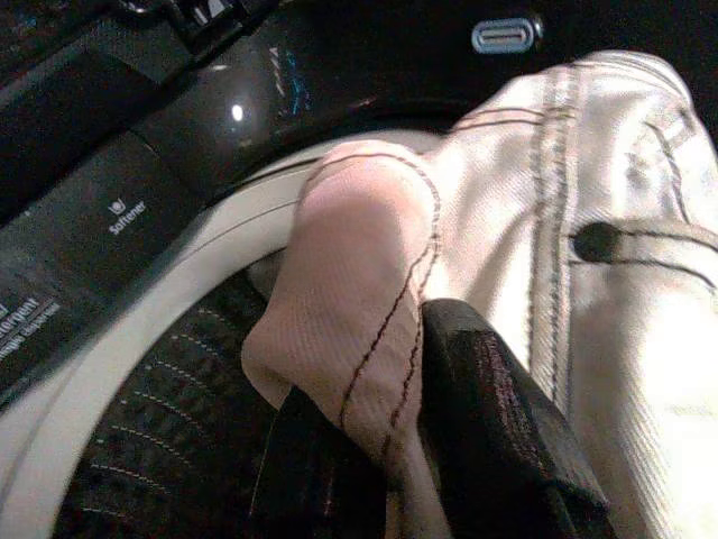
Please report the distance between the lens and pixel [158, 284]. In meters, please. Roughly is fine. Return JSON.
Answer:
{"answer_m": 0.39}
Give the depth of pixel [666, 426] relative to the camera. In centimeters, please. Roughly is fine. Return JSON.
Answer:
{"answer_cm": 7}
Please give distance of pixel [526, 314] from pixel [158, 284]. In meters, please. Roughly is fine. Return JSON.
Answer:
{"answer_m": 0.36}
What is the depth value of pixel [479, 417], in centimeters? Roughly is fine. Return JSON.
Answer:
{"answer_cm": 6}
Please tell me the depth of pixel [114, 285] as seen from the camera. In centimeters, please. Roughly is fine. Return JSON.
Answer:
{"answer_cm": 32}
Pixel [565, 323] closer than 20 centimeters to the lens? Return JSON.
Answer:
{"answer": true}
